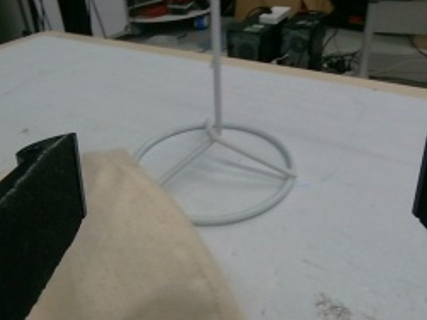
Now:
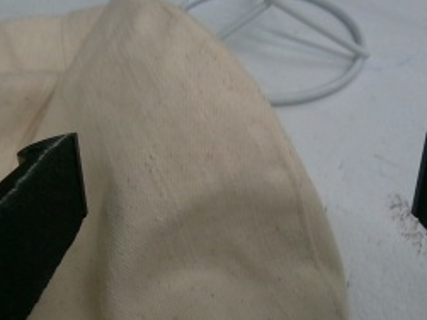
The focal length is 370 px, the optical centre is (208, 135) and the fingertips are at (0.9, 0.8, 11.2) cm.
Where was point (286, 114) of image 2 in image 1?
[231, 232]
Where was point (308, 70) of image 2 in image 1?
[249, 191]
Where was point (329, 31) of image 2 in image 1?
[262, 159]
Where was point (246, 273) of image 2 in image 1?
out of view
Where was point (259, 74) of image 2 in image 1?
[208, 198]
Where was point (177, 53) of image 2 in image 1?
[125, 200]
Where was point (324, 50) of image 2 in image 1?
[262, 173]
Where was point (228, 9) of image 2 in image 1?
[184, 144]
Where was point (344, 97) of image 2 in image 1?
[278, 212]
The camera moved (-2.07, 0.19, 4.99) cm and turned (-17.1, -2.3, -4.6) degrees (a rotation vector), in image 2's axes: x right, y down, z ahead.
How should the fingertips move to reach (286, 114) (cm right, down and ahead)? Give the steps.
Same point in image 1: (231, 232)
Lens distortion: small
With the camera's turn undone = (231, 232) rotated by (17.1, 2.3, 4.6) degrees = (242, 122)
Parallax in x = 242 − 286 = -44 px
Pixels from centre = 242 − 208 = 34 px
Depth = (focal length × move right − pixels from centre × move ahead) / parallax = (370 × (-2.07) − 34 × 4.99) / (-44) = (-765.9 − 169.66) / (-44) = -935.56 / (-44) = 21.3 cm
Right of the camera = (x − centre x) × depth / focal length = (286 − 208) × 21.3 / 370 = 4.5 cm
Down from the camera = (y − centre y) × depth / focal length = (114 − 135) × 21.3 / 370 = -1.2 cm
From the fingertips = (right, down, depth) − fingertips = (4.5, -1.2, 21.3) − (0.9, 0.8, 11.2) = (3.6, -2.0, 10.1) cm
Between the fingers? no
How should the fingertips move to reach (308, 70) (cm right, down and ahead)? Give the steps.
Same point in image 1: (249, 191)
Lens distortion: small
With the camera's turn undone = (249, 191) rotated by (17.1, 2.3, 4.6) degrees = (264, 84)
Parallax in x = 264 − 308 = -44 px
Pixels from centre = 264 − 208 = 56 px
Depth = (focal length × move right − pixels from centre × move ahead) / parallax = (370 × (-2.07) − 56 × 4.99) / (-44) = (-765.9 − 279.44) / (-44) = -1045.34 / (-44) = 23.8 cm
Right of the camera = (x − centre x) × depth / focal length = (308 − 208) × 23.8 / 370 = 6.4 cm
Down from the camera = (y − centre y) × depth / focal length = (70 − 135) × 23.8 / 370 = -4.2 cm
From the fingertips = (right, down, depth) − fingertips = (6.4, -4.2, 23.8) − (0.9, 0.8, 11.2) = (5.5, -5.0, 12.6) cm
Between the fingers? no
